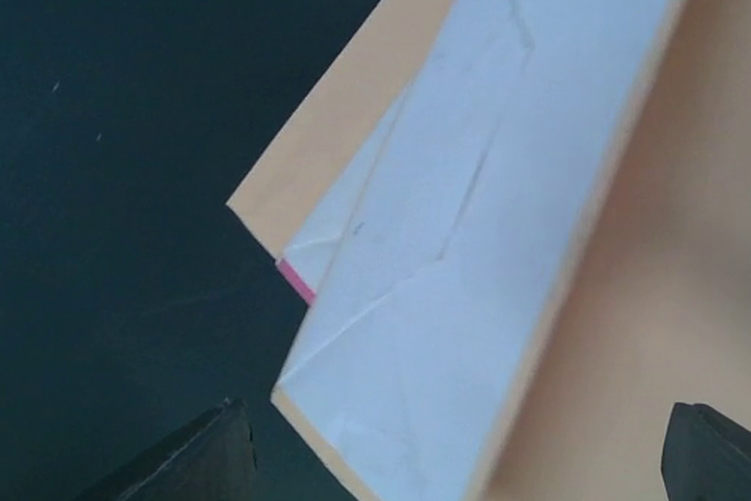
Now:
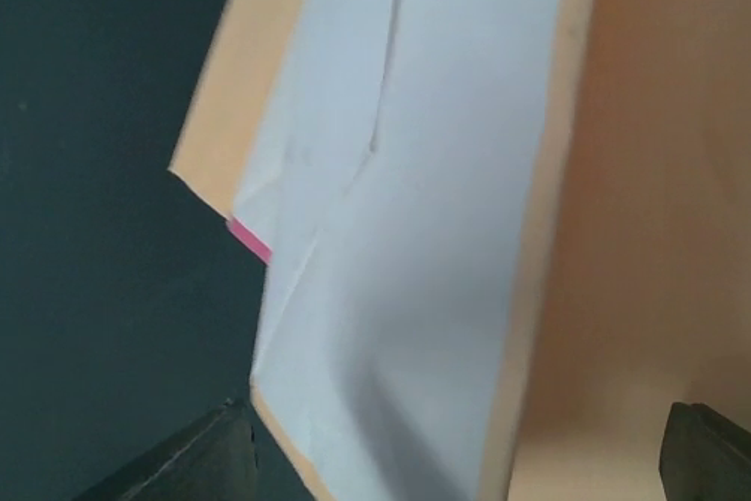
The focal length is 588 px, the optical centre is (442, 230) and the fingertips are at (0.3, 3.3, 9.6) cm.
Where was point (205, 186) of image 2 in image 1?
[260, 226]
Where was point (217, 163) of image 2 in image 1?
[276, 211]
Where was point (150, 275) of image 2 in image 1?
[175, 279]
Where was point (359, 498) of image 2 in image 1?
[379, 473]
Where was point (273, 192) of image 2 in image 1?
[328, 249]
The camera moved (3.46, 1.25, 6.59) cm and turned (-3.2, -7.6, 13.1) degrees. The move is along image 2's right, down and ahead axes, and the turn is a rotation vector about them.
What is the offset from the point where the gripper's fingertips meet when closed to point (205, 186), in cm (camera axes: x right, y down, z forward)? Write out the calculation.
In image 1: (260, 226)
Lens distortion: small
With the camera's turn undone = (260, 226) rotated by (3.2, 7.6, -13.1) degrees = (342, 225)
Shift in x = 342 − 205 = 137 px
Pixels from centre = 342 − 442 = -100 px
Depth = (focal length × move right − pixels from centre × move ahead) ÷ shift = (588 × 3.46 − (-100) × 6.59) ÷ 137 = (2034.48 − (-659)) ÷ 137 = 2693.48 ÷ 137 = 19.7 cm
Right of the camera = (x − centre x) × depth ÷ focal length = (205 − 442) × 19.7 ÷ 588 = -7.9 cm
Down from the camera = (y − centre y) × depth ÷ focal length = (186 − 230) × 19.7 ÷ 588 = -1.5 cm
From the fingertips = (right, down, depth) − fingertips = (-7.9, -1.5, 19.7) − (0.3, 3.3, 9.6) = (-8.2, -4.8, 10.1) cm
Is that point where the fingertips would close? no
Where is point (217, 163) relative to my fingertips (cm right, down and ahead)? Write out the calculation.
In image 1: (276, 211)
Lens distortion: small
With the camera's turn undone = (276, 211) rotated by (3.2, 7.6, -13.1) degrees = (353, 208)
Shift in x = 353 − 217 = 136 px
Pixels from centre = 353 − 442 = -89 px
Depth = (focal length × move right − pixels from centre × move ahead) ÷ shift = (588 × 3.46 − (-89) × 6.59) ÷ 136 = (2034.48 − (-586.51)) ÷ 136 = 2620.99 ÷ 136 = 19.3 cm
Right of the camera = (x − centre x) × depth ÷ focal length = (217 − 442) × 19.3 ÷ 588 = -7.4 cm
Down from the camera = (y − centre y) × depth ÷ focal length = (163 − 230) × 19.3 ÷ 588 = -2.2 cm
From the fingertips = (right, down, depth) − fingertips = (-7.4, -2.2, 19.3) − (0.3, 3.3, 9.6) = (-7.7, -5.5, 9.7) cm
Is that point where the fingertips would close? no
